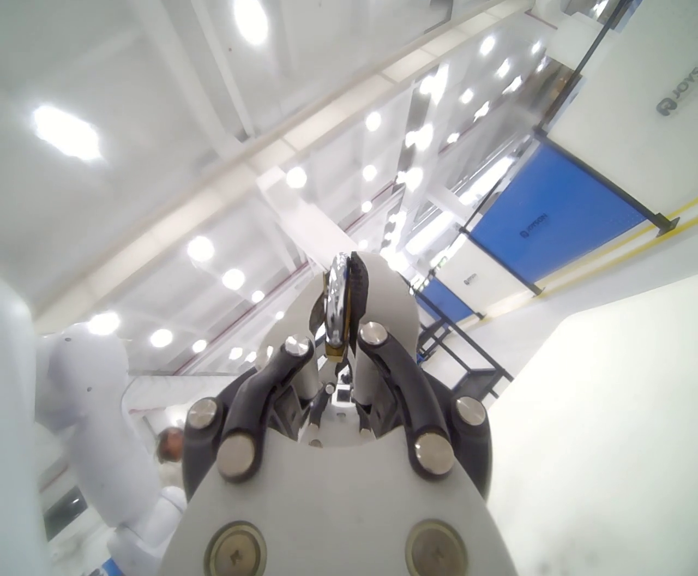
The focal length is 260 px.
- How far is the lock seen at <336, 306> from where the picture was taken?
- About 0.10m.
- How far is the point at <93, 149> from where the picture was taken?
- About 1.59m.
- How far is the point at <208, 245> from where the picture was taken?
- About 2.77m.
- How far is the point at <431, 434> from where the picture was taken?
- About 0.07m.
- How far is the point at <446, 20> from where the picture was taken?
- About 2.50m.
